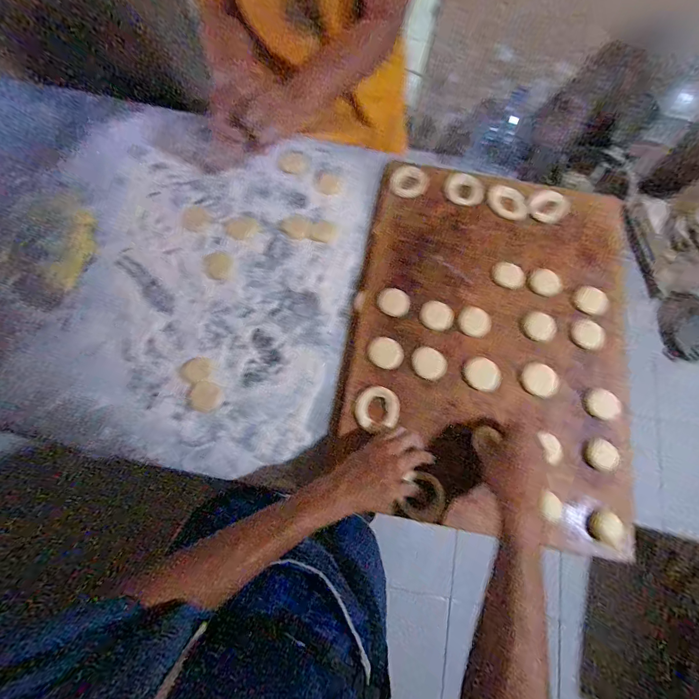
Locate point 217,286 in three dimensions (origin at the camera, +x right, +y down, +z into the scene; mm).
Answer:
(-223, -107, 592)

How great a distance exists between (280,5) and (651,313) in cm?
186.0

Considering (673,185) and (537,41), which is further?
(673,185)

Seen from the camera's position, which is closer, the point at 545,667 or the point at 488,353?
the point at 545,667

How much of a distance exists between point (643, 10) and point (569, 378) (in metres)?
1.62

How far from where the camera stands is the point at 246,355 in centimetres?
55.8

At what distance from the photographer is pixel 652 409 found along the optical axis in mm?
1568

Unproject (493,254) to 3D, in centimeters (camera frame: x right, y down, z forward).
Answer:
(24.5, -16.2, 59.5)

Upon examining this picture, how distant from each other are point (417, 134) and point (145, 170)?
1.50 metres

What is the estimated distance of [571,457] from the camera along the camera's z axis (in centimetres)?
50.3

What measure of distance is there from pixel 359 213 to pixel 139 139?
1.386 feet

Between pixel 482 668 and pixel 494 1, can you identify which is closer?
pixel 482 668

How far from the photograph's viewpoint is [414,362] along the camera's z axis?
540 millimetres

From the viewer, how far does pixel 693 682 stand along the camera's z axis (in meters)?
0.36

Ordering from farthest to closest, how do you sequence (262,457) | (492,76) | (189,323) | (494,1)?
(492,76)
(494,1)
(189,323)
(262,457)

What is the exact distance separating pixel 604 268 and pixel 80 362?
88.0cm

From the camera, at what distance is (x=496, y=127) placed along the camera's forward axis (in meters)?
1.58

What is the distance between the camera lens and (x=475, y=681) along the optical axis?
351 millimetres

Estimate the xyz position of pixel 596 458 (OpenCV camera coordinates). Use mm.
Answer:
(352, 155, 498)

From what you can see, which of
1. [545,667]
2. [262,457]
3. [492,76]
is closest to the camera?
[545,667]

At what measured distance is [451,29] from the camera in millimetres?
1446

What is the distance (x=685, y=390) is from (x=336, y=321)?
179.1 cm

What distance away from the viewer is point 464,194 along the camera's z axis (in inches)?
24.82
